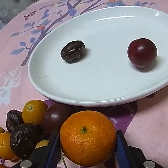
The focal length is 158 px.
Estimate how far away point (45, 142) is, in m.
0.162
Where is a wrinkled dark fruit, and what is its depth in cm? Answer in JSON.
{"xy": [73, 51], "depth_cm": 24.1}
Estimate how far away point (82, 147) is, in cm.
10.2
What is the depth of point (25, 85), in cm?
26.5
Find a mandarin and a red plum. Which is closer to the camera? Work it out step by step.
Mandarin: pixel (87, 141), depth ≈ 10.3 cm
Red plum: pixel (142, 52), depth ≈ 17.9 cm
Compare the depths: 10.3 < 17.9
Answer: mandarin
